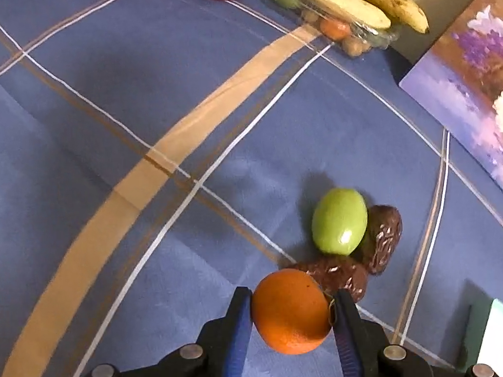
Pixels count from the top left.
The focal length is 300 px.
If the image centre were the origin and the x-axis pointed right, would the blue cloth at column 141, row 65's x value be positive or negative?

Negative

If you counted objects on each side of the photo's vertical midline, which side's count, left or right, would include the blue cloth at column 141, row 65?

Left

